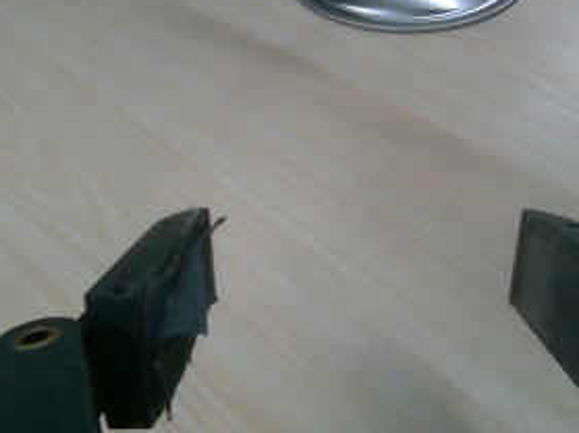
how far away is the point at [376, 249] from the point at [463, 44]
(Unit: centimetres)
My estimate is 13.2 cm.

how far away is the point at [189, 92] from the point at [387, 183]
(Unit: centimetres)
My estimate is 11.1 cm.

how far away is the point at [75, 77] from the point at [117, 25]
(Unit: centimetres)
My estimate is 4.8 cm.

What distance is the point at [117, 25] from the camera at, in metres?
0.268 m.

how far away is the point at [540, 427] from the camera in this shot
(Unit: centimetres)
I'd say 12.3 cm.

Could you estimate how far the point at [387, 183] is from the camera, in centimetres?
It's 17.9 cm away.

